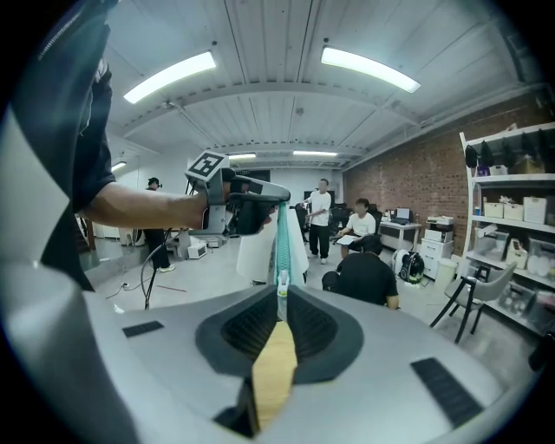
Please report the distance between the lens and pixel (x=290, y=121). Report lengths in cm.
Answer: approximately 238.1 centimeters
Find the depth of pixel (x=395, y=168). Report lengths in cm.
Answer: approximately 245.1 centimeters
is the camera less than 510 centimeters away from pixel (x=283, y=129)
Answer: yes
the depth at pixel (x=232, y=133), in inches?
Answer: approximately 104.6 inches
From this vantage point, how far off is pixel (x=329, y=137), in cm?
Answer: approximately 296.7 centimeters
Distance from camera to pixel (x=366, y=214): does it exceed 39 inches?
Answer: yes
